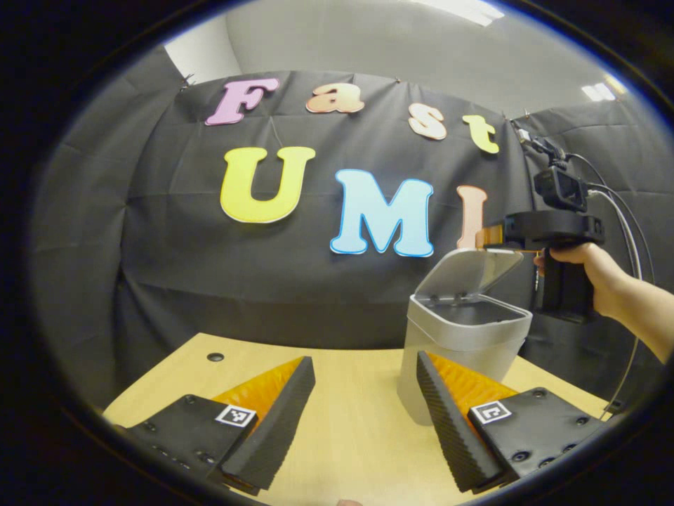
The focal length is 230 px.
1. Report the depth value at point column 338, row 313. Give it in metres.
0.798
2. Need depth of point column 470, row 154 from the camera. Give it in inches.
35.1
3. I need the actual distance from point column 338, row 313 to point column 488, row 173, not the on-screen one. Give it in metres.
1.072
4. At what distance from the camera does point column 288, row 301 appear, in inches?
31.0
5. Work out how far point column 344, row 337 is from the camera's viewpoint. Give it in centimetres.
80.3
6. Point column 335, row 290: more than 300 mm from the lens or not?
yes
